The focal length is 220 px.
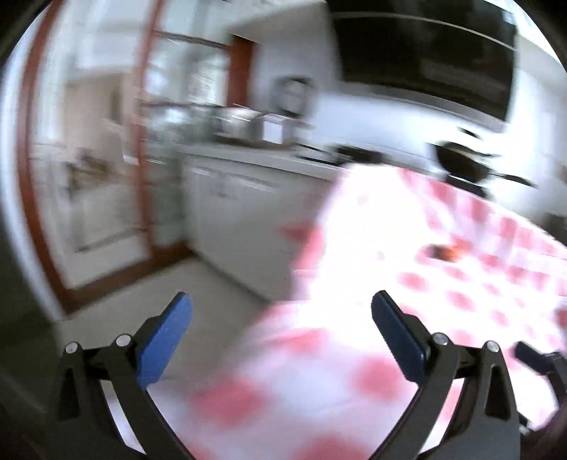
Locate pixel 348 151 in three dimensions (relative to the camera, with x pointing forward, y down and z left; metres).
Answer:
(0.829, -0.334, -0.267)

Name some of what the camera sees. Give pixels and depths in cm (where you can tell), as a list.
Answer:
- red-and-white checked cloth [461, 283]: 34.0 cm
- dark pan [464, 161]: 53.4 cm
- wood-framed glass door [88, 159]

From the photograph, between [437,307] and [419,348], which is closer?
[419,348]

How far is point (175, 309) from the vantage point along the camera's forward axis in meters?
0.091

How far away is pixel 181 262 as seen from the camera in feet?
4.766

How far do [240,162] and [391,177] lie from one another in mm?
668

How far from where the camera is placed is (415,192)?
47.7cm

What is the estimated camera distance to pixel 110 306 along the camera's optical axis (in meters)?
0.948

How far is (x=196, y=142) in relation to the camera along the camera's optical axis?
4.418 feet

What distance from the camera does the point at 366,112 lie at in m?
0.976

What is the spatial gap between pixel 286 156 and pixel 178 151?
2.932 ft

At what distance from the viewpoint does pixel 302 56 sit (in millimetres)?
1043

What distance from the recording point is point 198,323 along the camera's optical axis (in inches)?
39.37

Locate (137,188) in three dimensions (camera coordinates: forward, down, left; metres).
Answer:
(1.121, -0.280, 0.905)

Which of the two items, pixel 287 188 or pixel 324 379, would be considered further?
pixel 287 188

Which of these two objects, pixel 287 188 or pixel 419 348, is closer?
pixel 419 348

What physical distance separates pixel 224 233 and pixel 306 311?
96.2cm

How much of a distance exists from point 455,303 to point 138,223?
158.8cm
